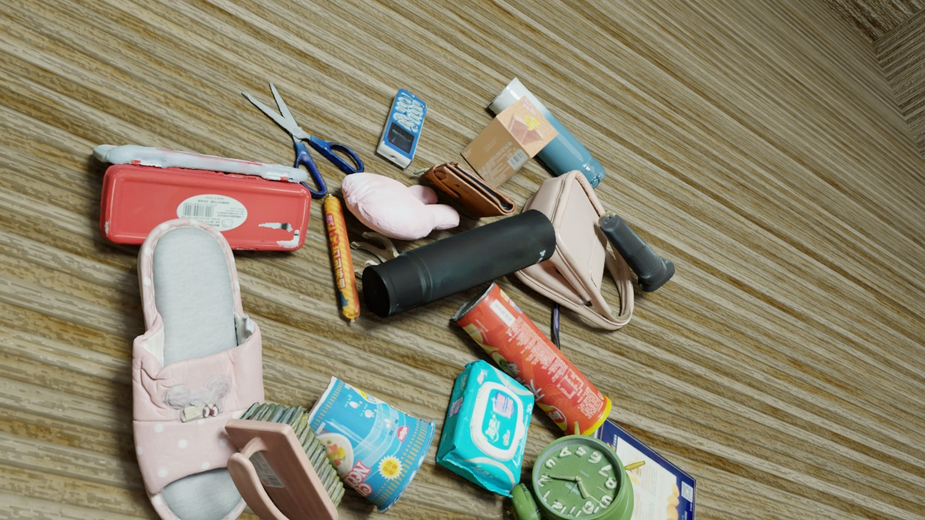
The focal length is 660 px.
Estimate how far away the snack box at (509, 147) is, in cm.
97.5
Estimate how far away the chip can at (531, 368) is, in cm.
81.7
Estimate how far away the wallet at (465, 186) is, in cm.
85.7
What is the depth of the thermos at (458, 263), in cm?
78.6
